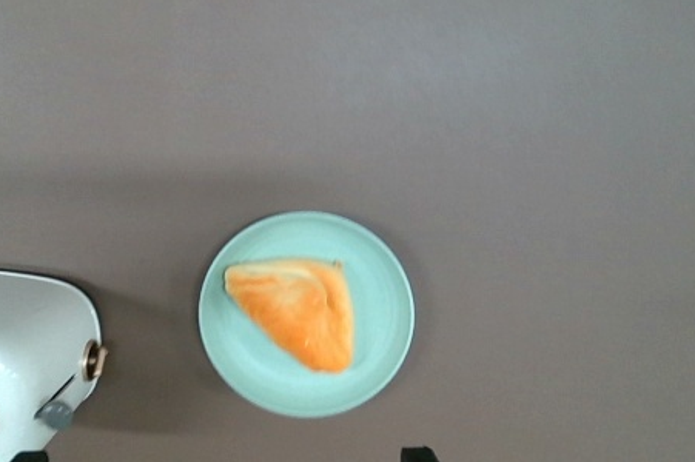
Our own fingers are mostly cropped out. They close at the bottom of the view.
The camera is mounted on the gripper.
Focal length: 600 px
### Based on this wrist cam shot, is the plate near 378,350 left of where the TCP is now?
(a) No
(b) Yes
(a) No

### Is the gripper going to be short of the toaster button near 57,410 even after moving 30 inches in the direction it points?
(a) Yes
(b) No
(b) No

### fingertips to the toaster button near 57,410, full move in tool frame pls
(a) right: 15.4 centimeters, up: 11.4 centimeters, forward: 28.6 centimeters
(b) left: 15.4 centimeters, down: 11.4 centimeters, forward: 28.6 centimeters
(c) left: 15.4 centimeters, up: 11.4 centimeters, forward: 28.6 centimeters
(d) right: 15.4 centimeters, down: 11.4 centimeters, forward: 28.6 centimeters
(b) left: 15.4 centimeters, down: 11.4 centimeters, forward: 28.6 centimeters

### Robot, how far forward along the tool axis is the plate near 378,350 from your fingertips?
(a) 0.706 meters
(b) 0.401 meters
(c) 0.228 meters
(b) 0.401 meters

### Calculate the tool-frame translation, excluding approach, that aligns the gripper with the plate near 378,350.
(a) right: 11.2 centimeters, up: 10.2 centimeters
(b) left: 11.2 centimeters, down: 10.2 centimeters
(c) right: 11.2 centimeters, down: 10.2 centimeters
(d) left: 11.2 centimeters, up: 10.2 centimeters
(c) right: 11.2 centimeters, down: 10.2 centimeters

